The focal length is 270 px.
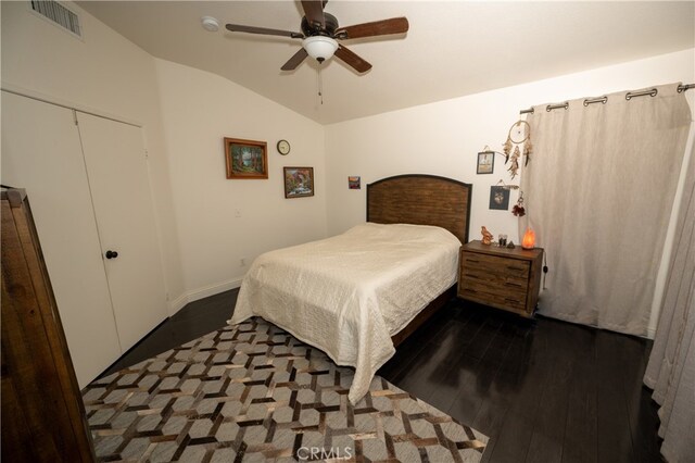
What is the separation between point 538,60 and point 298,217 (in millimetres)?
3614

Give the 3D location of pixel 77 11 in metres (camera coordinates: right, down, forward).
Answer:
(-2.04, -1.66, 2.05)

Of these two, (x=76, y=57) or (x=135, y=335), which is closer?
(x=76, y=57)

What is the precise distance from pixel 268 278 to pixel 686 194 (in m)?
3.09

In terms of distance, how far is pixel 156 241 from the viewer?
291 centimetres

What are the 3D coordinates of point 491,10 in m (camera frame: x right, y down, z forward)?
(1.03, -1.59, 1.95)

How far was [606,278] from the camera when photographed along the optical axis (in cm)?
258

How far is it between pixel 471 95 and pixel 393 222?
6.14ft

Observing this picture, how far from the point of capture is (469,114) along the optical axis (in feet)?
10.6

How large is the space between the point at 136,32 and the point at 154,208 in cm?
162

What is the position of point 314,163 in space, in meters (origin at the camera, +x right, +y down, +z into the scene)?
(-0.58, -1.19, 4.75)

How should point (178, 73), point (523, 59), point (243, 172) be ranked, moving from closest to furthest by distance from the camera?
point (523, 59) < point (178, 73) < point (243, 172)

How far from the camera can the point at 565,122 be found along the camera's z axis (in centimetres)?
260

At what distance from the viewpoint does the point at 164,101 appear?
3.04 metres

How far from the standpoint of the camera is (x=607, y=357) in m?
2.25

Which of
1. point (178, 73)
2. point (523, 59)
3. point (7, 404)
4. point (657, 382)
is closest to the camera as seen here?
point (7, 404)

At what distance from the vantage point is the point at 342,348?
6.50ft

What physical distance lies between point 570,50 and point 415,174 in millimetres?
1919

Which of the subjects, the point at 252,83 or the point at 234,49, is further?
the point at 252,83

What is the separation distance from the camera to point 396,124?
3900mm

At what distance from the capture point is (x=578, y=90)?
101 inches

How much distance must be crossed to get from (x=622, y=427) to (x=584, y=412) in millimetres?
172
